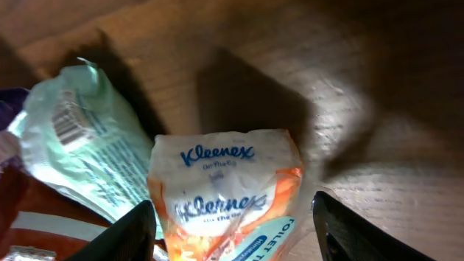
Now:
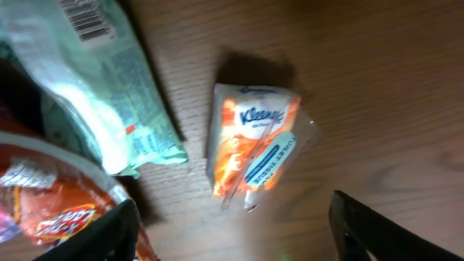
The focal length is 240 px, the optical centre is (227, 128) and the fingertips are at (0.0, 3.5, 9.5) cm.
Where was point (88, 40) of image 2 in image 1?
[68, 143]
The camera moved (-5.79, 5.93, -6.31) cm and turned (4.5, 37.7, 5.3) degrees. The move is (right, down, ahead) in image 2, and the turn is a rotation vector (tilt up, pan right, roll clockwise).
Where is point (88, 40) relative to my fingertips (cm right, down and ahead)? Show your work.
Match in image 1: (68, 143)
Lens distortion: small
Without the rotation = (68, 143) rotated by (-4.5, -37.7, -5.3) degrees = (-482, 257)
Shift in x = -482 − 88 = -570 px
Pixels from centre = -482 − 227 = -709 px
Depth = (focal length × move right − pixels from centre × move ahead) ÷ shift = (240 × (-5.79) − (-709) × (-6.31)) ÷ (-570) = (-1389.6 − 4473.79) ÷ (-570) = -5863.39 ÷ (-570) = 10.3 cm
Right of the camera = (x − centre x) × depth ÷ focal length = (88 − 227) × 10.3 ÷ 240 = -6.0 cm
Down from the camera = (y − centre y) × depth ÷ focal length = (40 − 128) × 10.3 ÷ 240 = -3.8 cm
Offset = (right, down, depth) − fingertips = (-6.0, -3.8, 10.3) − (0.0, 3.5, 9.5) = (-6.0, -7.3, 0.8) cm
Would closing now pinch that exact spot? no
